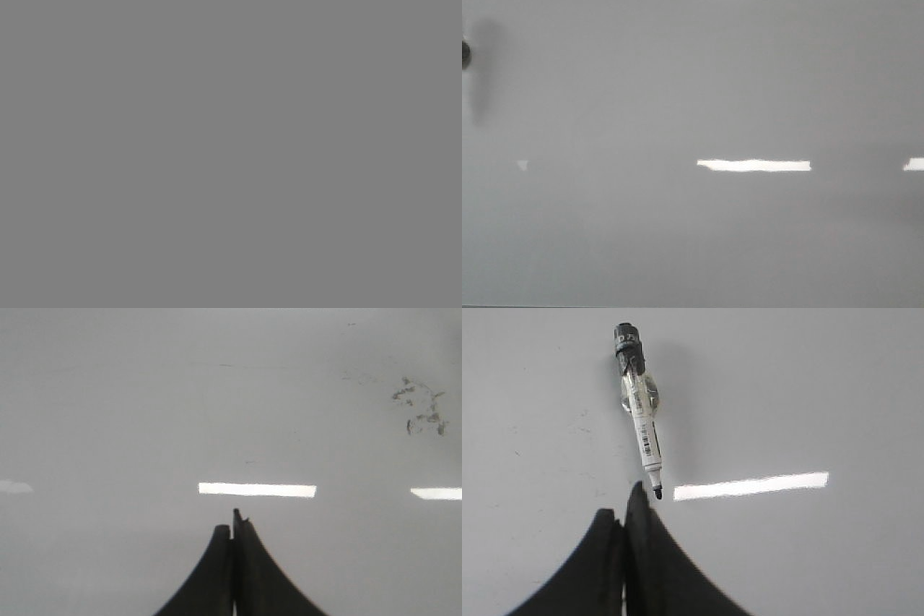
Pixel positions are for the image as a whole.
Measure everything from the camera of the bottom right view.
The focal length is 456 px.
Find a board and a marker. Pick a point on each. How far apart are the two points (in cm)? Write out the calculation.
Board: at (467, 373), depth: about 37.4 cm
Marker: at (645, 424), depth: about 34.2 cm
Difference across the image: about 14.9 cm
Depth difference = 37.4 - 34.2 = 3.2 cm
Straight-line distance = sqrt(difference across the image^2 + depth difference^2) = sqrt(14.9^2 + 3.2^2) = 15.2 cm
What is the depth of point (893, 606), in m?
0.333
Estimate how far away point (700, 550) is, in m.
0.346
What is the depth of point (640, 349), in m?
0.354
